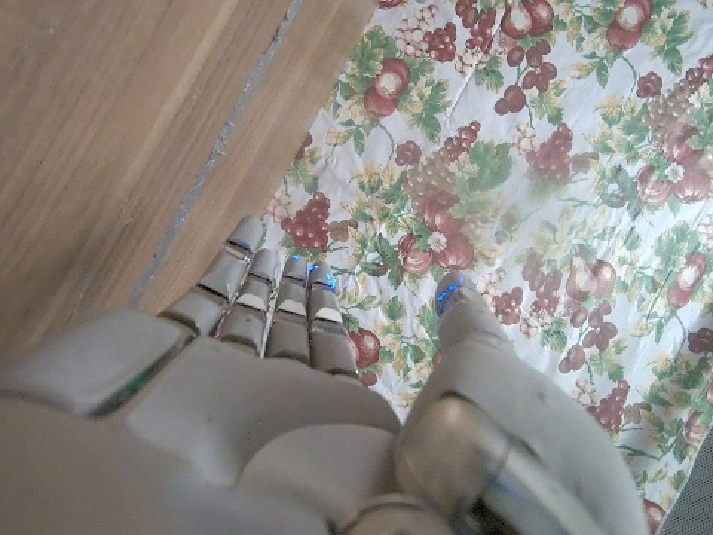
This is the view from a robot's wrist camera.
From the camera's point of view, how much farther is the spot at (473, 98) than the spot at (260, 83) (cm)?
27.8 centimetres

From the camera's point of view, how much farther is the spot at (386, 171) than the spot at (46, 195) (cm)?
41.5 centimetres

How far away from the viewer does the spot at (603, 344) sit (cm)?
59.5 centimetres

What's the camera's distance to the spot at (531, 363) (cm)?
58.1 centimetres

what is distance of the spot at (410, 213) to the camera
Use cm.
56.1 centimetres

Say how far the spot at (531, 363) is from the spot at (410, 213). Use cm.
31.5 centimetres

